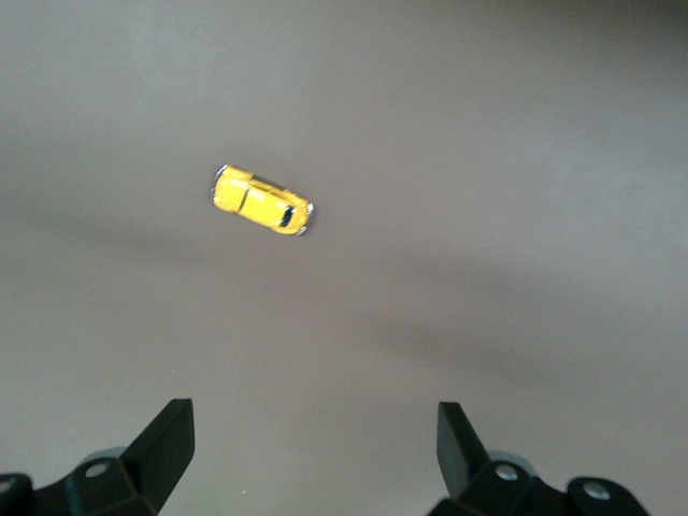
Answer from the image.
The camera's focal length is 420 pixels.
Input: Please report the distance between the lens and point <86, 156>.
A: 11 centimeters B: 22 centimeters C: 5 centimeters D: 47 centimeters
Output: D
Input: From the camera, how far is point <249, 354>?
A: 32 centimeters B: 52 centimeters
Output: B
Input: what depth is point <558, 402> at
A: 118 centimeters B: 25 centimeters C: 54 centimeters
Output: C
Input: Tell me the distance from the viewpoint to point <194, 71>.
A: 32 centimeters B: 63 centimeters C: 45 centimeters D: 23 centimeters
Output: C
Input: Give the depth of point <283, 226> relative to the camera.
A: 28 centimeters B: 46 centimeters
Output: B
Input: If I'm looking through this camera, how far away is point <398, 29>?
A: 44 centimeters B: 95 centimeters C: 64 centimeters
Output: A
